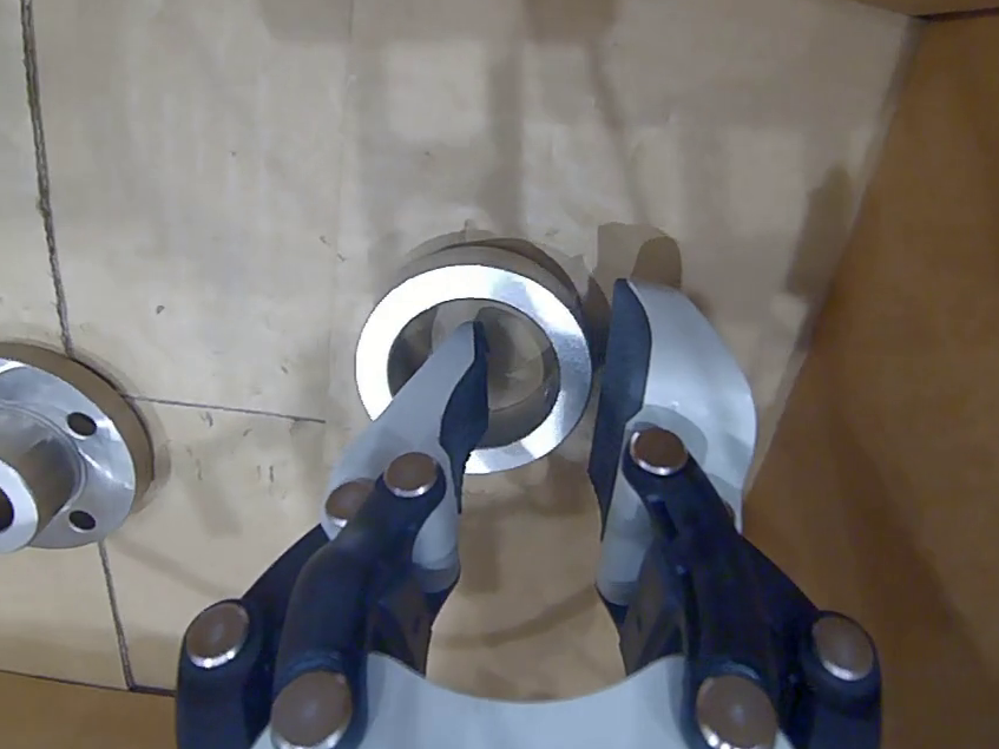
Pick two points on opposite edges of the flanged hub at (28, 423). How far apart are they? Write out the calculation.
True size ~ 4.7 cm
Endpoints: (26, 345), (32, 548)
Size in the image = sqrt((32 - 26)**2 + (548 - 345)**2) = 203 px
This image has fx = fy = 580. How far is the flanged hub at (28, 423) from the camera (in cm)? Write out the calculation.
Distance from the camera = focal length * true size / size in the image = 580 * 4.7 / 203 = 13.4 cm
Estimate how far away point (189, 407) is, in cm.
13.7
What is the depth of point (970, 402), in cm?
9.7
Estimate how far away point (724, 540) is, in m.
0.074
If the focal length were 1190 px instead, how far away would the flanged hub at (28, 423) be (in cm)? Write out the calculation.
Distance from the camera = focal length * true size / size in the image = 1190 * 4.7 / 203 = 27.6 cm
